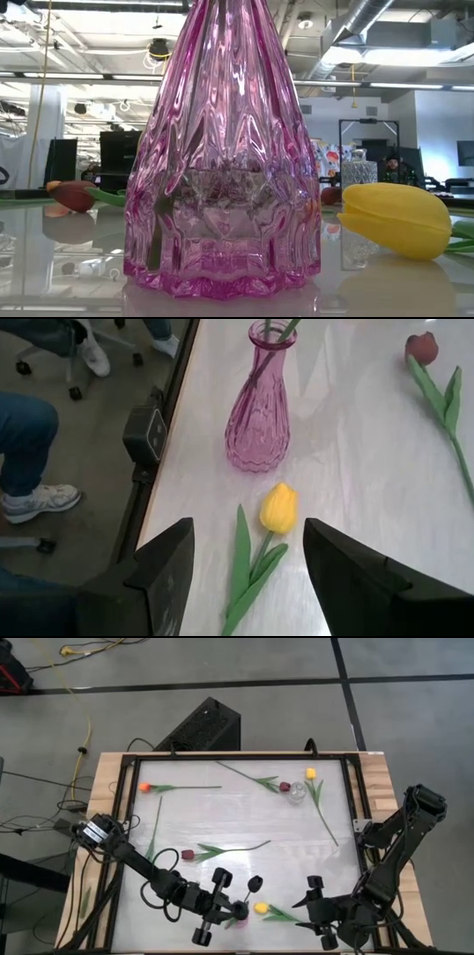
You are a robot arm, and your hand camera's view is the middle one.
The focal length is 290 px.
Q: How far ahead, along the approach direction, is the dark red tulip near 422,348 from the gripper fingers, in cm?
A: Approximately 33.0cm.
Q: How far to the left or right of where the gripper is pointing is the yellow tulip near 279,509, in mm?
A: 43mm right, roughly.
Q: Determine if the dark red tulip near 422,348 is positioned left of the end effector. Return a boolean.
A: false
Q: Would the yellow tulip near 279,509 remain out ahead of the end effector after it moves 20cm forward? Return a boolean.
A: false
